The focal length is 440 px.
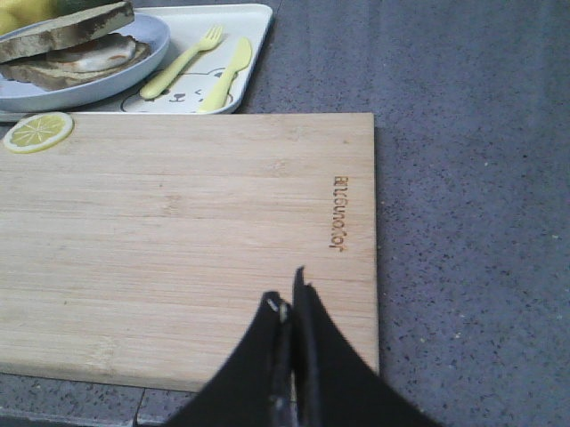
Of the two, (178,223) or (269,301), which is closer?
(269,301)

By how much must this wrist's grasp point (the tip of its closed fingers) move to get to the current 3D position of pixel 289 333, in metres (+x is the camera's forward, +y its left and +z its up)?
(-0.025, 0.002, 0.005)

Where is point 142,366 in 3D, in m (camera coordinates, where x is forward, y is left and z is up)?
(0.227, 0.072, -0.084)

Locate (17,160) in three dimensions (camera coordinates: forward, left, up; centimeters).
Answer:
(36.9, 22.1, 3.6)

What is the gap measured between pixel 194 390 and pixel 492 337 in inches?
6.34

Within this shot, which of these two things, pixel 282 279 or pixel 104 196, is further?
pixel 104 196

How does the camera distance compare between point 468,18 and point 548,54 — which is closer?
point 548,54

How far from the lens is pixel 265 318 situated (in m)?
0.095

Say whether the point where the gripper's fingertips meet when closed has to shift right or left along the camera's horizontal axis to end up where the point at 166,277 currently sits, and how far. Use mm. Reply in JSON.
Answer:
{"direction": "left", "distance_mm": 73}

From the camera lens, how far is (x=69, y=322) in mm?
251

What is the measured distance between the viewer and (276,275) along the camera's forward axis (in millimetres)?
260

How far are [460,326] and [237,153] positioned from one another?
202 mm

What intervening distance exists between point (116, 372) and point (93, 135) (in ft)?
0.755

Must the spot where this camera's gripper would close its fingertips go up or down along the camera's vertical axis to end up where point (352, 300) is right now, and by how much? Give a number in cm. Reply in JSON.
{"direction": "down", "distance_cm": 2.2}

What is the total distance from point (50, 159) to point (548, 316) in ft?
1.225

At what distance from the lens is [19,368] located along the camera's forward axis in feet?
0.789

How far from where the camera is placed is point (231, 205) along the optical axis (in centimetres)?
30.7

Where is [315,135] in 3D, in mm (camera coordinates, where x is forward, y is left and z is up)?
(357, -27, 55)

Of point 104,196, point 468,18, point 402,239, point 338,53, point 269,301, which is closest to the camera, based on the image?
point 269,301

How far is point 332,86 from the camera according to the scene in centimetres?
44.5

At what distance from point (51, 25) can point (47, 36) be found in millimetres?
29

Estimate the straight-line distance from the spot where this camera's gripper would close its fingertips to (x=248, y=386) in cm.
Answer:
4.6

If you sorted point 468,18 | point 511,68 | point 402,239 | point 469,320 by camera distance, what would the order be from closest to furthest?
1. point 469,320
2. point 402,239
3. point 511,68
4. point 468,18

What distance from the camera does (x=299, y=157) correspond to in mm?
338

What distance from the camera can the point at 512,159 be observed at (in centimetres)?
34.1

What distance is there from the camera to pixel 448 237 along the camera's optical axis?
11.45 inches

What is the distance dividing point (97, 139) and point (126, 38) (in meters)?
0.153
